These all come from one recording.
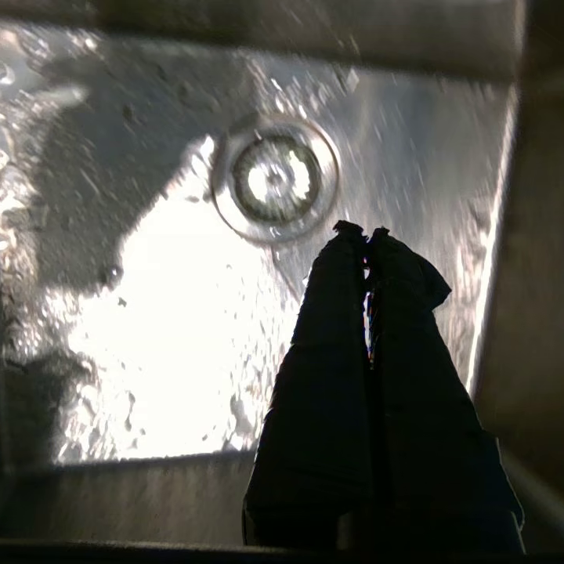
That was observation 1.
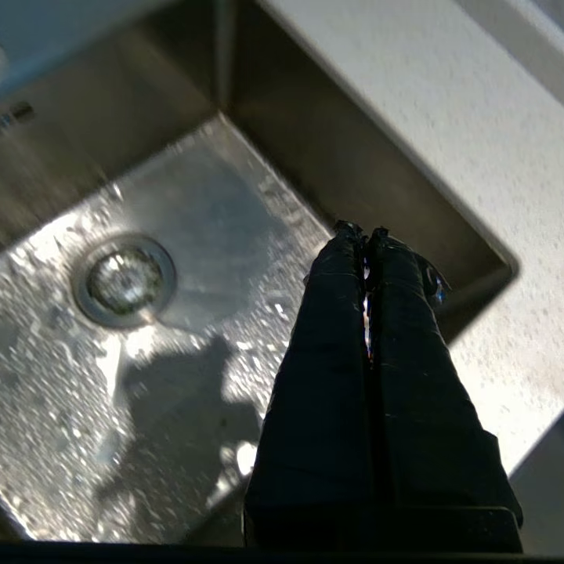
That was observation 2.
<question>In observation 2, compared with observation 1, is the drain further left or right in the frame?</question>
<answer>Left</answer>
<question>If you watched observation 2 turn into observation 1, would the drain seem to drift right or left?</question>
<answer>Right</answer>
